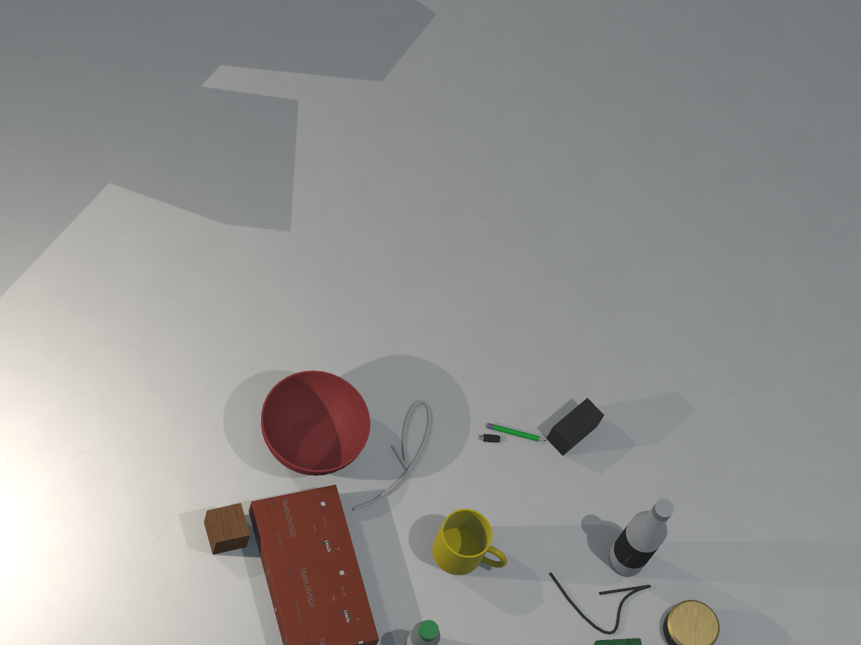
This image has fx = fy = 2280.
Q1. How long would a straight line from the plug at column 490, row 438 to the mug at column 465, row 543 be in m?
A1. 0.19 m.

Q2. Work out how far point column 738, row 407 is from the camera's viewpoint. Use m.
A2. 3.80 m.

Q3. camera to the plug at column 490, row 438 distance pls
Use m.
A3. 3.69 m.

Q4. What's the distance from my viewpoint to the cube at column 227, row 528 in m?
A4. 3.49 m.

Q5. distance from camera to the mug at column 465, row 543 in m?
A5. 3.61 m.

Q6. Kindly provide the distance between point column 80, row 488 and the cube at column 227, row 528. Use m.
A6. 0.24 m.

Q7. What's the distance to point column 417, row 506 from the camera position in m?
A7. 3.62 m.

